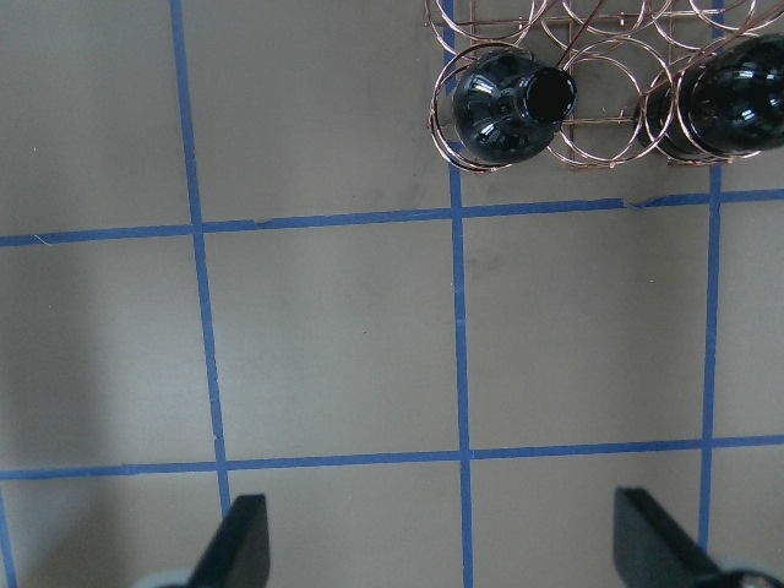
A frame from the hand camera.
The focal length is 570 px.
Which way and how far, horizontally and vertically, to line the fingers up with the bottle at <730, 98>? [centimeters] Reply in plain English.
=> The offset is 20.3 cm to the right and 16.0 cm up.
